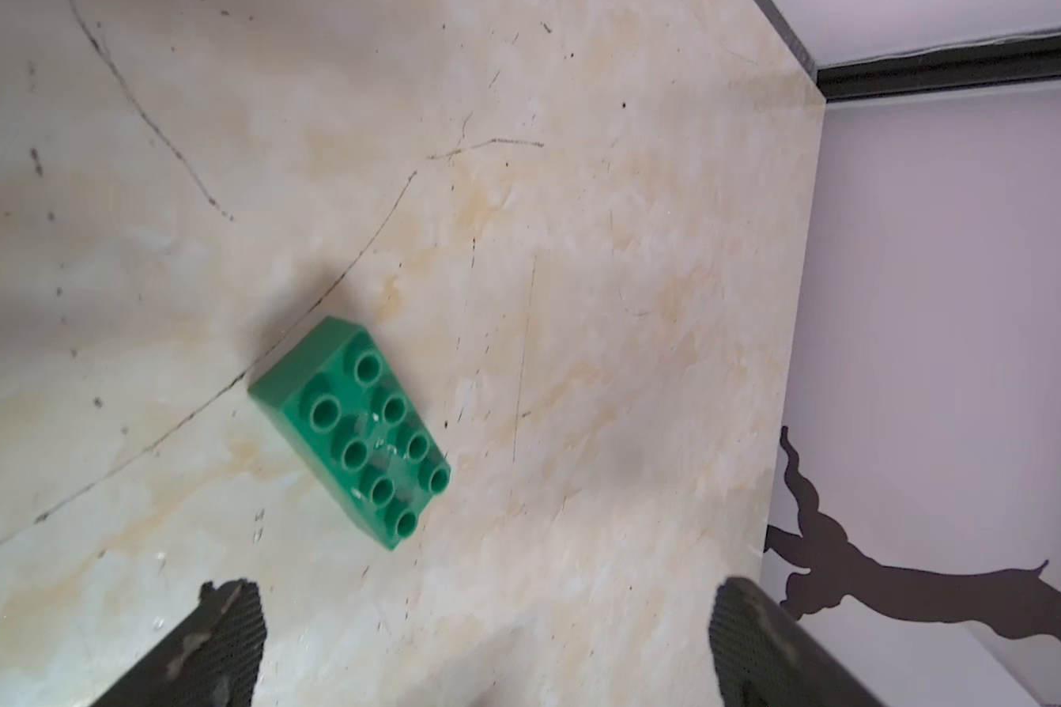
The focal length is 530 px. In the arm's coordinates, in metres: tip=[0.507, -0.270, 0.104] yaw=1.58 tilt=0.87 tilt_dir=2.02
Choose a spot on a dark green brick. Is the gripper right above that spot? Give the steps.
Dark green brick: pixel (353, 432)
Going straight down, the gripper lands at: (266, 471)
Offset right in the picture ≈ 0.015 m
Offset up in the picture ≈ 0.013 m
Picture right, in the arm's axes = (cos(yaw), sin(yaw)) = (cos(1.58), sin(1.58)) = (-0.009, 1.000)
Picture up, in the arm's axes = (-sin(yaw), cos(yaw)) = (-1.000, -0.009)
Move = offset right × picture right + offset up × picture up = 0.015 × (-0.009, 1.000) + 0.013 × (-1.000, -0.009) = (-0.013, 0.015) m
New position = tip + move = (0.507, -0.270) + (-0.013, 0.015) = (0.494, -0.255) m
Length of the move = √((-0.013)² + 0.015²) = 0.01985 m
Lined up (within 0.02 m)? 0.01985 < 0.02, so yes
